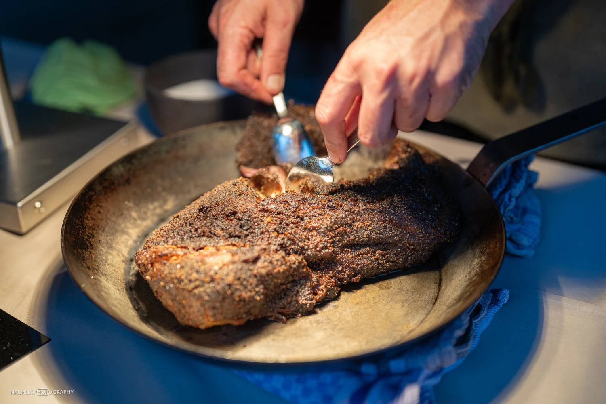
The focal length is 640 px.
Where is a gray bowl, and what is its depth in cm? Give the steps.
Pixel: (189, 108)
Edges: (144, 81), (268, 110)
Apparent span = √((268 - 144)² + (110 - 81)²) = 127 px
Physical span ≈ 14.1 cm
Depth = focal length · physical span / apparent span = 640 · 14.1 / 127 = 71.1 cm
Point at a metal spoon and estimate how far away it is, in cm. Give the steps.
Pixel: (287, 130)
Edges: (257, 41), (297, 160)
Apparent span = √((297 - 257)² + (160 - 41)²) = 126 px
Physical span ≈ 12.2 cm
Depth = focal length · physical span / apparent span = 640 · 12.2 / 126 = 62.0 cm
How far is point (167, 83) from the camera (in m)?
0.772
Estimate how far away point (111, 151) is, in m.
0.686
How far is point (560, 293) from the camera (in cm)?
53.7
